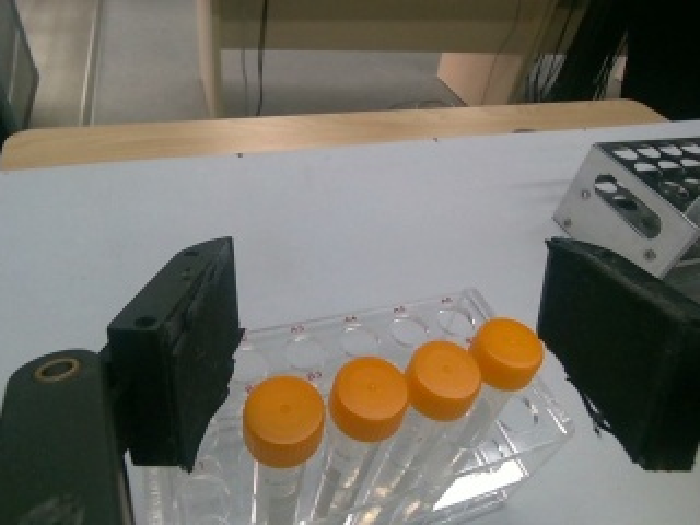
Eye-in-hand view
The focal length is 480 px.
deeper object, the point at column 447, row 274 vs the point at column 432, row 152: the point at column 432, row 152
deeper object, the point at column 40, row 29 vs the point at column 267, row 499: the point at column 40, row 29
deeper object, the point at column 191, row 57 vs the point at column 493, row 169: the point at column 191, row 57
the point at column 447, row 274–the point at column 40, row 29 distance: 2610 mm
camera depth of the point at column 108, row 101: 1768 mm
